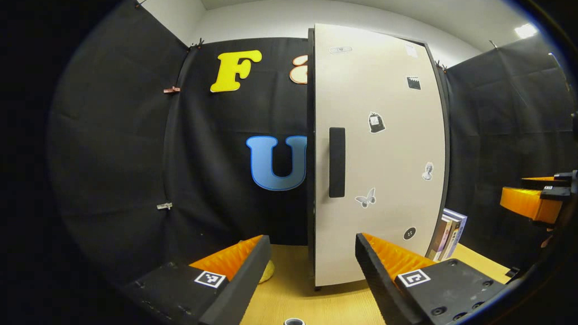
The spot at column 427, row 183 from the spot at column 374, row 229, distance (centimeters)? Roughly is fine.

Approximately 17 centimetres

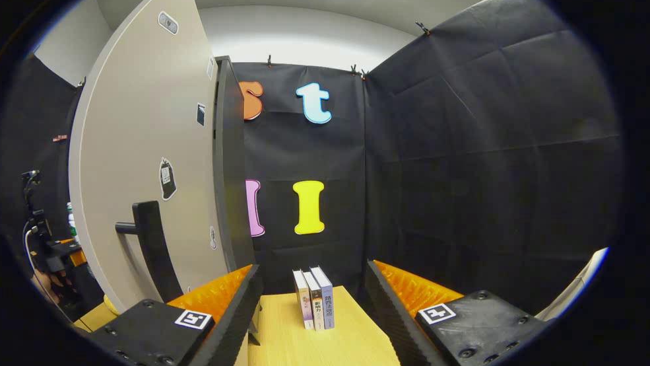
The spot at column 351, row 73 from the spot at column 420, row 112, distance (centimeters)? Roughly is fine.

Approximately 67 centimetres

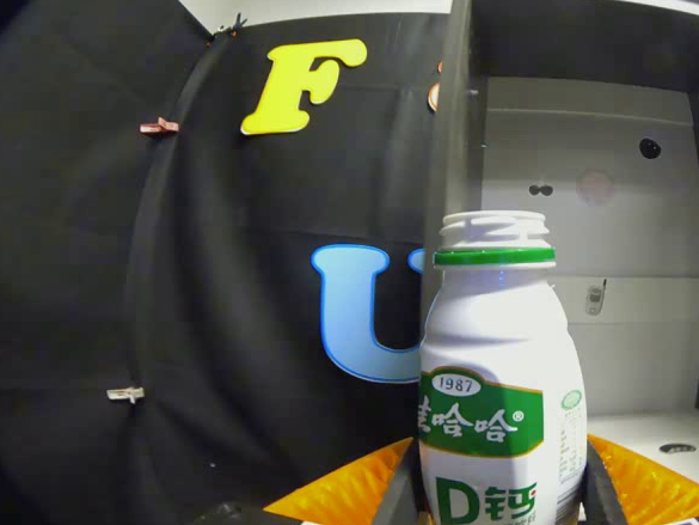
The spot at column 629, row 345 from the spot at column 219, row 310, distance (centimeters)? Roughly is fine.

Approximately 77 centimetres

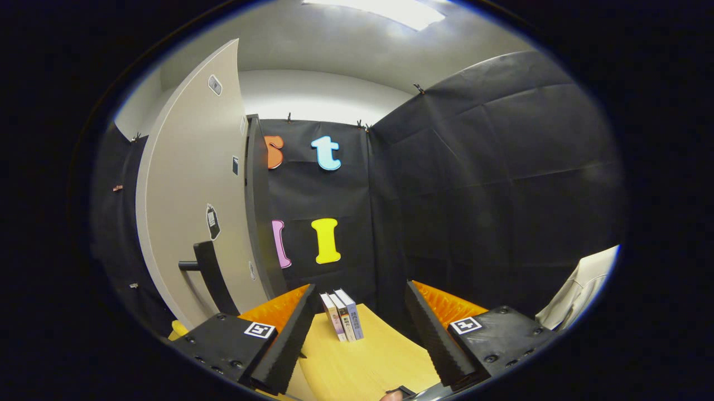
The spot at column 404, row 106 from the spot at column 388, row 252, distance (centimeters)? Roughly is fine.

Approximately 100 centimetres

